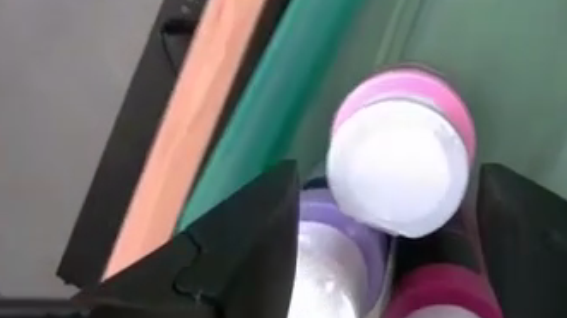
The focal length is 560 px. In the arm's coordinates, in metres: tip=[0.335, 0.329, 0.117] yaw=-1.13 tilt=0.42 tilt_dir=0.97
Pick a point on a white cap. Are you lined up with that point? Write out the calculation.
White cap: at (398, 151)
Where the gripper would land: (392, 198)
Gap right in the picture: about 0.003 m
Gap up in the picture: about 0.011 m
Picture right, in the arm's axes = (cos(yaw), sin(yaw)) = (cos(-1.13), sin(-1.13)) = (0.427, -0.904)
Picture up, in the arm's axes = (-sin(yaw), cos(yaw)) = (0.904, 0.427)
Move = gap right * picture right + gap up * picture up = 0.003 * (0.427, -0.904) + 0.011 * (0.904, 0.427) = (0.011, 0.002) m
New position = tip + move = (0.335, 0.329) + (0.011, 0.002) = (0.346, 0.331) m
Length of the move = sqrt(0.011^2 + 0.002^2) = 0.011 m
Lined up (within 0.02 m)? 0.011 < 0.02, so yes
